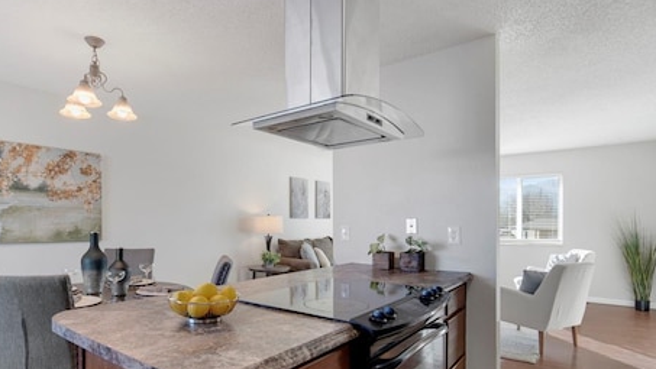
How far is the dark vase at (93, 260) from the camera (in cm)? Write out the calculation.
Endpoints: (98, 232), (89, 295)
True size ≈ 38.5 cm
Size in the image = √((98 − 89)² + (295 − 232)²) = 64 px
Focal length ≈ 390 px
Depth = focal length × true size / size in the image = 390 × 38.5 / 64 = 234.6 cm
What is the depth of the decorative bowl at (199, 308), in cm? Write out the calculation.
Endpoints: (168, 300), (236, 305)
True size ≈ 20.8 cm
Size in the image = √((236 − 168)² + (305 − 300)²) = 68 px
Depth = focal length × true size / size in the image = 390 × 20.8 / 68 = 119.3 cm
